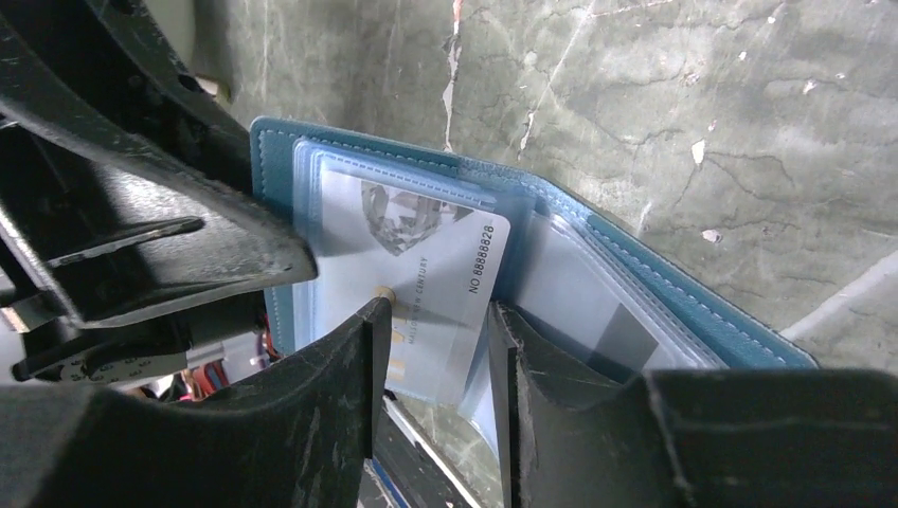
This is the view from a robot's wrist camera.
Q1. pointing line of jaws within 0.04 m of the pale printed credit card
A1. yes

